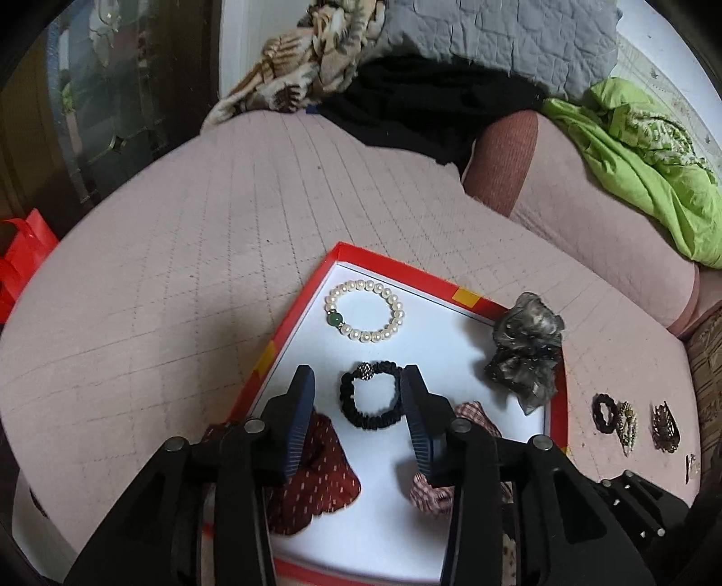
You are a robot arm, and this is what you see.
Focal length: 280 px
| camera-nearest of the pink quilted bed seen at 181,253 and the sparkly bead seen at 365,371 | the sparkly bead |
| nearer to lens (the point at 369,288 / the point at 215,182) | the point at 369,288 |
| depth order the point at 188,388 vs the point at 181,221 - farther | the point at 181,221 |
